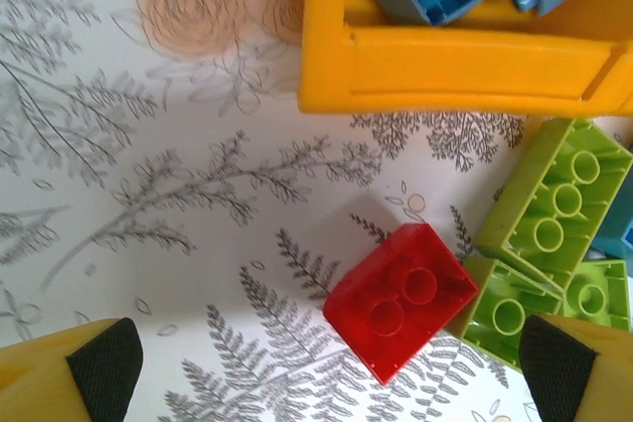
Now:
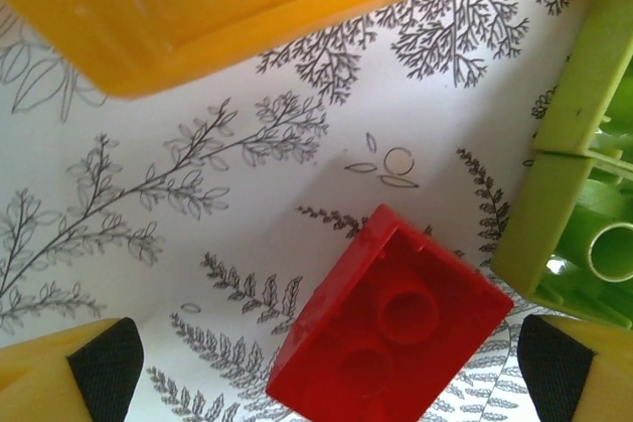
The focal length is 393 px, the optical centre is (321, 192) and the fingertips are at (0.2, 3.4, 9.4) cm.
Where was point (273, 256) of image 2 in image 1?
[324, 242]
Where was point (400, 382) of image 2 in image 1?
[405, 329]
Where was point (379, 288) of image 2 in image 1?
[406, 264]
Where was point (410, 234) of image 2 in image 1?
[432, 232]
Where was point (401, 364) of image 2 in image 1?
[408, 317]
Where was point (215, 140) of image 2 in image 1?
[313, 157]
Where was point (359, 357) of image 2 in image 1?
[384, 307]
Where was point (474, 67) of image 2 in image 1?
[467, 162]
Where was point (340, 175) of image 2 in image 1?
[381, 201]
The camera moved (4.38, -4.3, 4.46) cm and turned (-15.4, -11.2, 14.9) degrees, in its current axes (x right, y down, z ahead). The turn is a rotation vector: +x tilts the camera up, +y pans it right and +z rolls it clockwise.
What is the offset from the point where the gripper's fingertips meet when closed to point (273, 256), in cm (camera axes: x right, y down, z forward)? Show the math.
In image 1: (324, 242)
Lens distortion: small
With the camera's turn undone = (324, 242) rotated by (15.4, 11.2, -14.9) degrees = (401, 124)
Shift in y = 124 - 256 = -132 px
Pixels from centre = 124 - 192 = -68 px
Depth = (focal length * move down - pixels from centre * move ahead) / shift = (393 * (-4.3) - (-68) * 4.46) / (-132) = (-1689.9 - (-303.28)) / (-132) = -1386.62 / (-132) = 10.5 cm
Right of the camera = (x - centre x) * depth / focal length = (273 - 321) * 10.5 / 393 = -1.3 cm
Down from the camera = (y - centre y) * depth / focal length = (256 - 192) * 10.5 / 393 = 1.7 cm
Offset = (right, down, depth) - fingertips = (-1.3, 1.7, 10.5) - (0.2, 3.4, 9.4) = (-1.5, -1.7, 1.1) cm
Would closing now pinch that exact spot? no
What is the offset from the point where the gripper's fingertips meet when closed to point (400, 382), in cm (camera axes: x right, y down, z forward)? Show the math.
In image 1: (405, 329)
Lens distortion: small
With the camera's turn undone = (405, 329) rotated by (15.4, 11.2, -14.9) degrees = (503, 188)
Shift in y = 188 - 382 = -194 px
Pixels from centre = 188 - 192 = -4 px
Depth = (focal length * move down - pixels from centre * move ahead) / shift = (393 * (-4.3) - (-4) * 4.46) / (-194) = (-1689.9 - (-17.84)) / (-194) = -1672.06 / (-194) = 8.6 cm
Right of the camera = (x - centre x) * depth / focal length = (400 - 321) * 8.6 / 393 = 1.7 cm
Down from the camera = (y - centre y) * depth / focal length = (382 - 192) * 8.6 / 393 = 4.2 cm
Offset = (right, down, depth) - fingertips = (1.7, 4.2, 8.6) - (0.2, 3.4, 9.4) = (1.5, 0.8, -0.8) cm
Would closing now pinch that exact spot? yes
